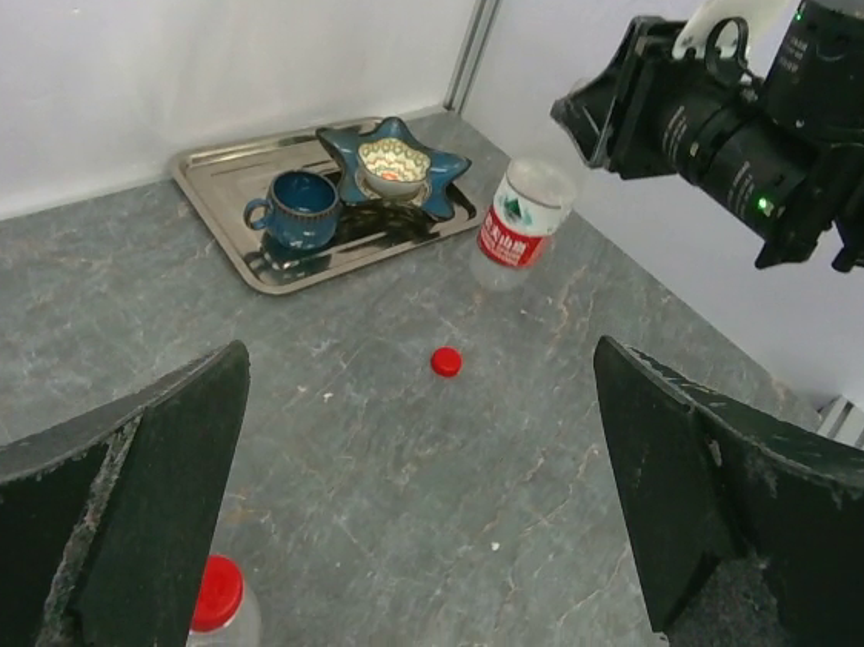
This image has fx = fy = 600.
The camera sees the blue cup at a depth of 71.4cm.
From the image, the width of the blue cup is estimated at 8.2cm.
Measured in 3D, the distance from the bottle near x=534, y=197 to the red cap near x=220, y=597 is 42.7cm.
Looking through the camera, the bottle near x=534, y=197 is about 58.2cm away.
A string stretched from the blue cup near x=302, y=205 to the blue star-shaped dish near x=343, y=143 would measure 12.7cm.
